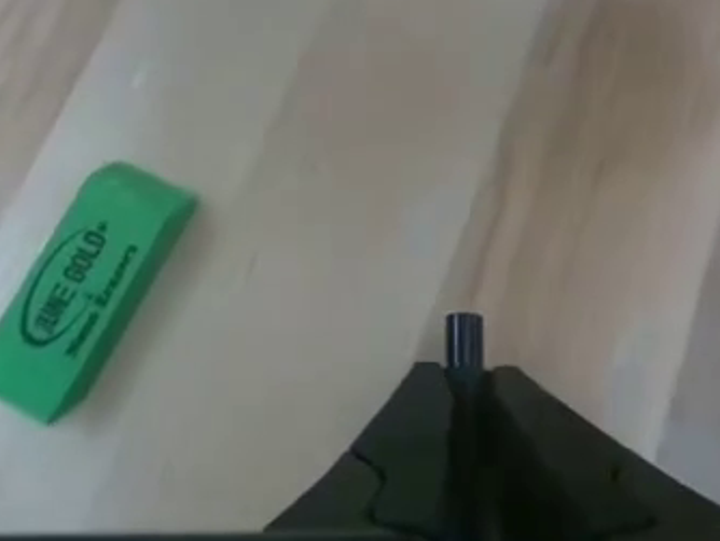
From the image, estimate how long the green eraser really is.
[A] 0.048 m
[B] 0.022 m
[C] 0.103 m
Answer:
A
Does the green eraser stretch wider than 0.04 m?
[A] Yes
[B] No
Answer:
B
